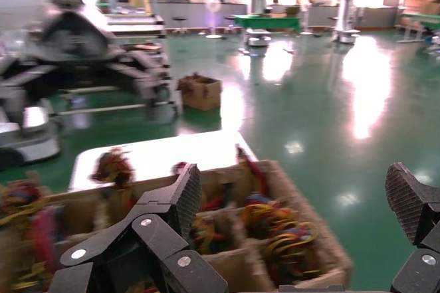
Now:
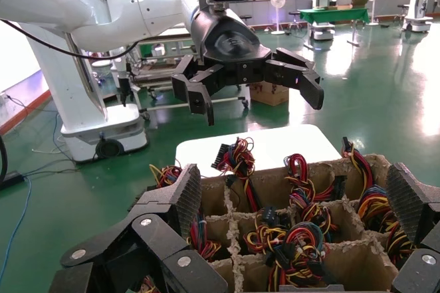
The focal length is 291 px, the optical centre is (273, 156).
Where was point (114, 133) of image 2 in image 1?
[12, 141]
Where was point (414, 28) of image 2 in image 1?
[343, 40]
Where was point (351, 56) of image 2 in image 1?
[286, 63]
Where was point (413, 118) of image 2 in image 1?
[340, 123]
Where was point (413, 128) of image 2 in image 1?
[339, 133]
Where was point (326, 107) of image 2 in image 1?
[261, 113]
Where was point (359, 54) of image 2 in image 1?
[294, 62]
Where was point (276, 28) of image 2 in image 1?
[212, 32]
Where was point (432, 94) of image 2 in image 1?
[357, 100]
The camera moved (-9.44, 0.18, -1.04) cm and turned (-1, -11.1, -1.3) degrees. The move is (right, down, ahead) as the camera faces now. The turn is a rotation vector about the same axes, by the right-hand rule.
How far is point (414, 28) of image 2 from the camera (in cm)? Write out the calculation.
Same point in image 1: (343, 40)
Lens distortion: small
Without the rotation = (343, 40) rotated by (1, 11.1, 1.3) degrees = (410, 28)
Disparity in x = 410 - 414 = -4 px, too small to triangulate
Depth ~ 600.5 cm
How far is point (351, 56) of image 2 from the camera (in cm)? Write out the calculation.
Same point in image 1: (286, 63)
Lens distortion: small
Without the rotation = (286, 63) rotated by (1, 11.1, 1.3) degrees = (346, 56)
Disparity in x = 346 - 351 = -5 px, too small to triangulate
Depth ~ 461.5 cm
